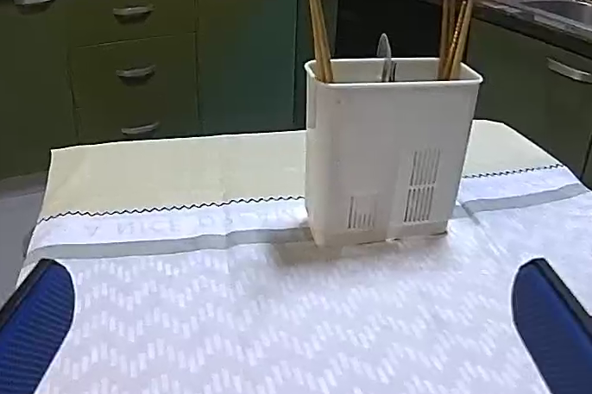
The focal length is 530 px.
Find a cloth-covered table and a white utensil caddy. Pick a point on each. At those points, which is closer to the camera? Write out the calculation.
Cloth-covered table: at (263, 380), depth ≈ 33.0 cm
White utensil caddy: at (390, 152), depth ≈ 43.8 cm
Comparison: 33.0 < 43.8
Answer: cloth-covered table
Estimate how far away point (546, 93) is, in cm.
107.9
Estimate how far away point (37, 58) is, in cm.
165.3
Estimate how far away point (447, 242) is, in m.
0.478
